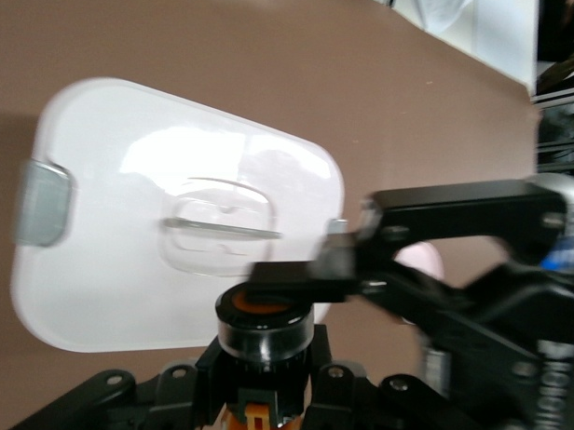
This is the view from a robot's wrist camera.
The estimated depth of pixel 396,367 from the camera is 30.5 inches.
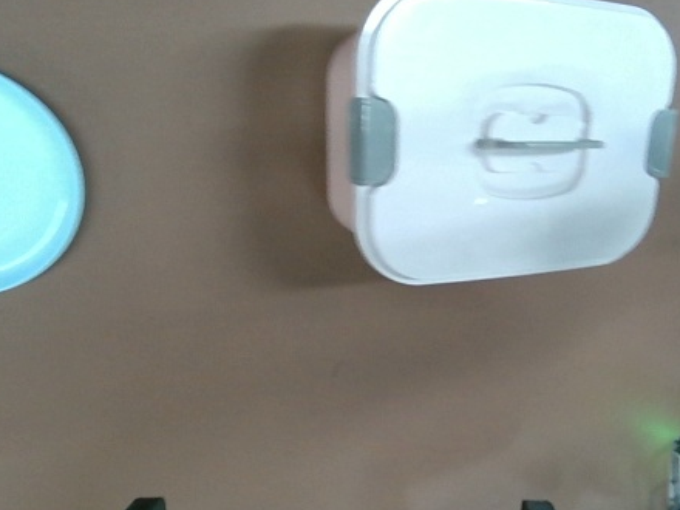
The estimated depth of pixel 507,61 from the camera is 19.4 inches.
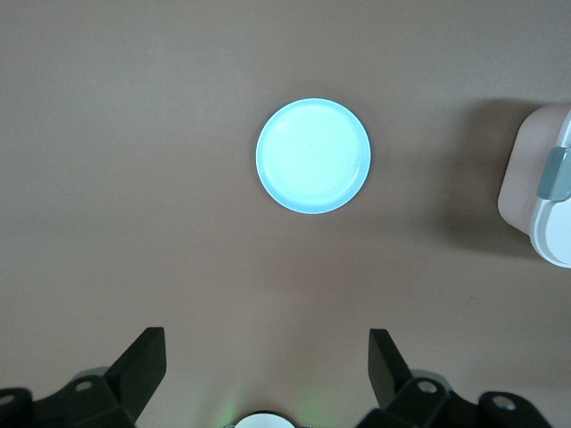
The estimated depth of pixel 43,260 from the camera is 25.2 inches.
